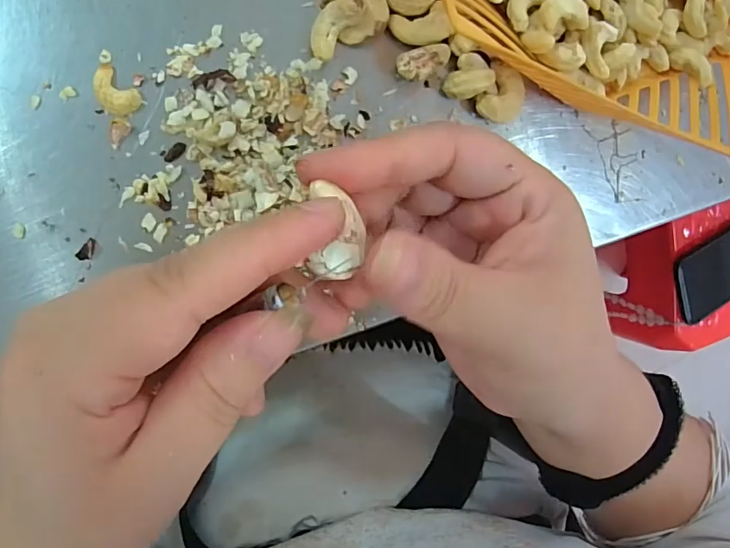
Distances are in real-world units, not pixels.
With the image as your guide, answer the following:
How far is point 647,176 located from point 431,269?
0.604 ft

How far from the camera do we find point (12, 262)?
0.200 m

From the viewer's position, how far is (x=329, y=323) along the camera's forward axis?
5.56 inches

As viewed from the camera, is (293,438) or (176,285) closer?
(176,285)

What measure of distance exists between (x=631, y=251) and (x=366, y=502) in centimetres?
46.2

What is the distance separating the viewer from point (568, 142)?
23.3 cm

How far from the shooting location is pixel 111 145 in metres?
0.202

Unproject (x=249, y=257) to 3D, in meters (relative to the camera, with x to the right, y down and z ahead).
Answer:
(-0.024, -0.004, 0.109)

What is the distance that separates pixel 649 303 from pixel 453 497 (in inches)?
16.43

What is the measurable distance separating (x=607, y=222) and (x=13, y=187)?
279 mm

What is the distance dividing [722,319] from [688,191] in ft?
1.313

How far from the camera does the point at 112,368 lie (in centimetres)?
9.8

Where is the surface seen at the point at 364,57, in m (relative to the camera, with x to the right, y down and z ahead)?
(0.001, -0.092, 0.213)

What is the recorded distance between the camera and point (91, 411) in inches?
3.85

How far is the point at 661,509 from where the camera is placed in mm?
219

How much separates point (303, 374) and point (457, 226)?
0.203 metres

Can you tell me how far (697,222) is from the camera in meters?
0.506

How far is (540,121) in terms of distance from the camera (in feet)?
0.753

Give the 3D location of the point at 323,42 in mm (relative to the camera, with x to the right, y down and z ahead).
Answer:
(-15, -94, 199)
